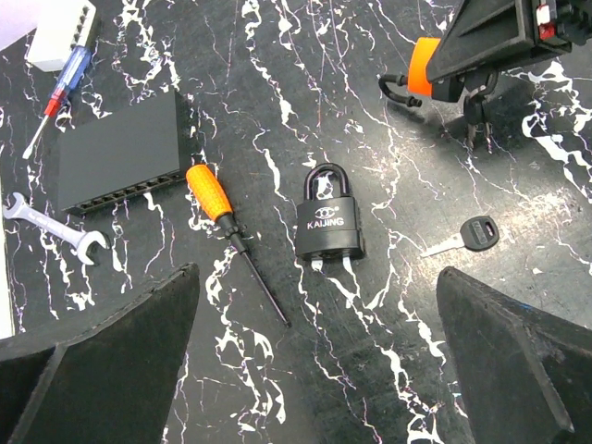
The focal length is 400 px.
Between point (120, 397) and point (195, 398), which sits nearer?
point (120, 397)

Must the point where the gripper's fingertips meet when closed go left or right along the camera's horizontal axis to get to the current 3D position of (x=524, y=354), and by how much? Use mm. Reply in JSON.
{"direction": "right", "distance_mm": 41}

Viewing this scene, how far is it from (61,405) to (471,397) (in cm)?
10.3

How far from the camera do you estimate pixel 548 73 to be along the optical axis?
0.328 m

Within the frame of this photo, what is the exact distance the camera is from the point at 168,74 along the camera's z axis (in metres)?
0.490

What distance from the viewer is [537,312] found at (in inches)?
3.69

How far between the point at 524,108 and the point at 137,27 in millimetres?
479

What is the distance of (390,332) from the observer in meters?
0.318

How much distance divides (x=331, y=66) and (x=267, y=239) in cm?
18.9

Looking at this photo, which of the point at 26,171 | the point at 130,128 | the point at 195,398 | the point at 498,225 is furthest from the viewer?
the point at 26,171

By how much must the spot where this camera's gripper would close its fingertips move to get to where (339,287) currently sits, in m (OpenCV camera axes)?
(0.030, 0.037, 0.194)

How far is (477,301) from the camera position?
108mm

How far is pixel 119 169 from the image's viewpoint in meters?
0.439

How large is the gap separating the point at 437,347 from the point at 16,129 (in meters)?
0.595

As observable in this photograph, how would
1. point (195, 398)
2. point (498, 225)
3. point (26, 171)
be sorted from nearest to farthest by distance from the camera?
point (498, 225) → point (195, 398) → point (26, 171)

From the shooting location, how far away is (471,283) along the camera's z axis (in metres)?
0.117

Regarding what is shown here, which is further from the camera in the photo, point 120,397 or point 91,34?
point 91,34

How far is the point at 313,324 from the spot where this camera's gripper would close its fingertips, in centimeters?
20.6

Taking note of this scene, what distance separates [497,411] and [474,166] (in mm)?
272

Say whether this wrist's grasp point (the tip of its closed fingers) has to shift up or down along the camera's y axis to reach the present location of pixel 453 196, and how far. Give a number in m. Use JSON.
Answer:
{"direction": "up", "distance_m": 0.041}

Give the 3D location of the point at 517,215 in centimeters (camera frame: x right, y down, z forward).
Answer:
(17.7, -0.5, 30.7)

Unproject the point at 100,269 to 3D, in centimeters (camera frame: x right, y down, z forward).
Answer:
(-21.0, 5.1, 44.3)

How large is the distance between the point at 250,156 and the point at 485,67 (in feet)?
0.759

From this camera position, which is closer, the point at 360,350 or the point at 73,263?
the point at 360,350

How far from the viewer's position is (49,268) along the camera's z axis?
0.470 metres

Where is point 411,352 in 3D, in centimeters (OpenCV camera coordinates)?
(9.1, 10.3, 30.8)

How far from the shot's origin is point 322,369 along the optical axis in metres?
0.330
